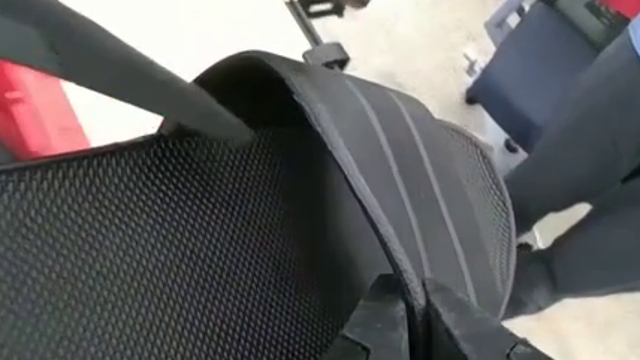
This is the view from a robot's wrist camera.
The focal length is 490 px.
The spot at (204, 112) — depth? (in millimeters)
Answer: ~109mm
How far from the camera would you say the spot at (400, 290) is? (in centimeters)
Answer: ~9.3cm
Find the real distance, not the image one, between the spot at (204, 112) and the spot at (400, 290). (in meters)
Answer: ~0.057m
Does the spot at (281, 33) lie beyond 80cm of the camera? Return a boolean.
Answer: false
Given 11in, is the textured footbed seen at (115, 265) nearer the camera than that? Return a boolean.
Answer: true
